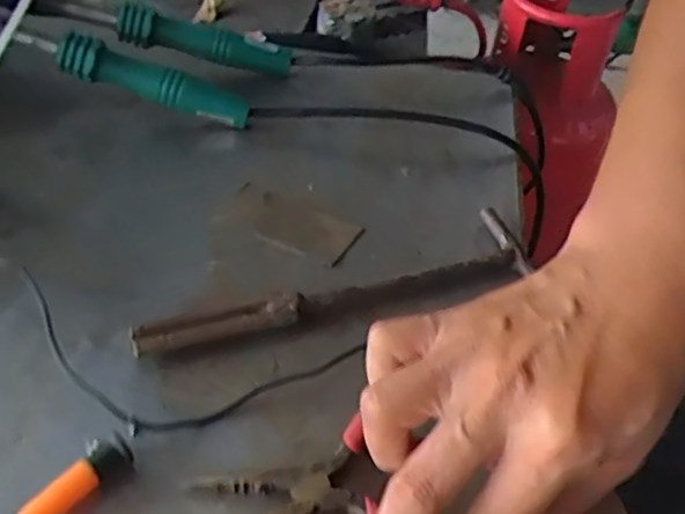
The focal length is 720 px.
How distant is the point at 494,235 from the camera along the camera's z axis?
439 mm

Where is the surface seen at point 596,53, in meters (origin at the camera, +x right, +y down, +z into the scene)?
(0.433, -0.346, 1.234)

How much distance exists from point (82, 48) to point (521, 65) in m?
0.958

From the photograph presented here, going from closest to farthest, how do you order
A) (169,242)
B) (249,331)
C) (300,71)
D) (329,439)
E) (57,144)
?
1. (329,439)
2. (249,331)
3. (169,242)
4. (57,144)
5. (300,71)

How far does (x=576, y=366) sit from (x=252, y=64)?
1.221 feet

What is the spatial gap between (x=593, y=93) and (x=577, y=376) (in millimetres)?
1123

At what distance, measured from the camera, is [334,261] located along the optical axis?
0.416m

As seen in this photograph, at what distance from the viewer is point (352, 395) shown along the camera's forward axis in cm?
35.0

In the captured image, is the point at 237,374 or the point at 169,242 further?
the point at 169,242

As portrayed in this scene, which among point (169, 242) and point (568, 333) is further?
point (169, 242)

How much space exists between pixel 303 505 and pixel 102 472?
8.5 centimetres

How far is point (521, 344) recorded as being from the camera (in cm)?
27.0

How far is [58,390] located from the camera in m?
0.330

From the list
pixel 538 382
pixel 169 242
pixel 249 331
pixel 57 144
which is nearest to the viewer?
pixel 538 382

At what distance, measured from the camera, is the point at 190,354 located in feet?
1.165

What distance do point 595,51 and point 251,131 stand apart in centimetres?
92.3

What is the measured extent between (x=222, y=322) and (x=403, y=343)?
10.9 centimetres

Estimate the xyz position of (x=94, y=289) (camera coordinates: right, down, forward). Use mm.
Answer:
(-131, 17, 383)

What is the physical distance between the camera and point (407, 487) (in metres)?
0.251

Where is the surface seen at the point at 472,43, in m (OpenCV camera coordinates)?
(0.465, -0.763, 2.588)

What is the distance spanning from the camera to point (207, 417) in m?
0.333

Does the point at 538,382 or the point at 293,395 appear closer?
the point at 538,382

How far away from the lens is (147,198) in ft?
1.463
